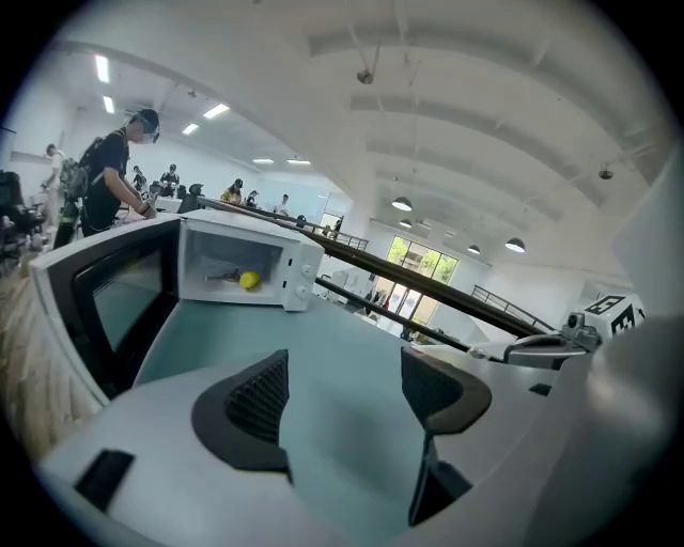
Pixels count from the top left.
Do you think the spot at pixel <377, 408> or the corn at pixel <249, 281> is closer to the camera?
(a) the corn at pixel <249, 281> (b) the spot at pixel <377, 408>
-> b
Quick check: how far is the microwave at pixel <301, 272> from the corn at pixel <249, 281>?
(a) 42 millimetres (b) 369 millimetres (c) 178 millimetres (d) 86 millimetres
-> c
Give the depth of the microwave at pixel <301, 272> relative to the camera.
(a) 516 millimetres (b) 148 millimetres (c) 276 millimetres
-> a
What's the range from the camera to the spot at pixel <241, 357>?
(a) 32 millimetres (b) 144 millimetres (c) 307 millimetres (d) 68 millimetres
-> c
From where this photo was taken, how far away is the spot at pixel <309, 129>?
(a) 790 millimetres (b) 1294 millimetres (c) 2119 millimetres
-> c
I'm trying to figure out if the spot at pixel <307, 285> or the spot at pixel <376, 243> is closer to the camera. Which?
(a) the spot at pixel <376, 243> (b) the spot at pixel <307, 285>
-> b
the spot at pixel <471, 299> vs the spot at pixel <337, 151>, which is further away
(a) the spot at pixel <471, 299> (b) the spot at pixel <337, 151>
-> b
